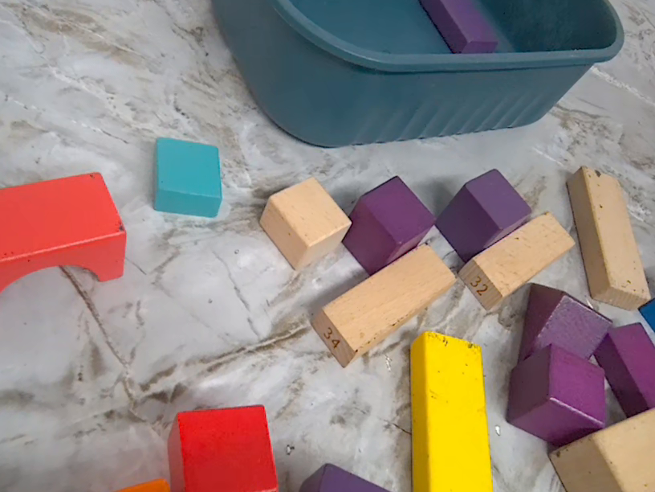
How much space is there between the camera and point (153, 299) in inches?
8.39

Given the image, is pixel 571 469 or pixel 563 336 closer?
pixel 571 469

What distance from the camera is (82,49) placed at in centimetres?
27.4

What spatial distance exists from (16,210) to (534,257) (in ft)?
0.798

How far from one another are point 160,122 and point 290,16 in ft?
0.253

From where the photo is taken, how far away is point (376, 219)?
24.4cm

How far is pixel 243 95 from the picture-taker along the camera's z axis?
0.979 feet

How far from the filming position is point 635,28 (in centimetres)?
54.4

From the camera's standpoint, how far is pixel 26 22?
0.886 feet

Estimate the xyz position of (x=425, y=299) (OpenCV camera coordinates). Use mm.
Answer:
(43, 24, 247)

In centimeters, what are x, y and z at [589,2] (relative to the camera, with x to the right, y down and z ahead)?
(15.9, -13.6, 36.4)

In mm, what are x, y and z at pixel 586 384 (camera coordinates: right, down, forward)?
(112, 58, 238)

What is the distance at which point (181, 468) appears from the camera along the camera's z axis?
0.537 ft

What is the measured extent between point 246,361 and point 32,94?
0.496 ft

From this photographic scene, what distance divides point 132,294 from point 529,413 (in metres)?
0.177

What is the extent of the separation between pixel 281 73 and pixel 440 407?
16.3cm

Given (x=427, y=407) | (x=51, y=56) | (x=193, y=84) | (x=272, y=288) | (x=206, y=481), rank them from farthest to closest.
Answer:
(x=193, y=84) → (x=51, y=56) → (x=272, y=288) → (x=427, y=407) → (x=206, y=481)

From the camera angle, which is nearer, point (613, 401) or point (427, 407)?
point (427, 407)

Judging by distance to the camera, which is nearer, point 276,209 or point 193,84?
point 276,209

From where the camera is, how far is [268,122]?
0.294 m

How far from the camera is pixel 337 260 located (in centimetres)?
26.0

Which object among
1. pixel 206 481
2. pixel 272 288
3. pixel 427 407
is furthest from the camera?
pixel 272 288

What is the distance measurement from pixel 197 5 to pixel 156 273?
173mm
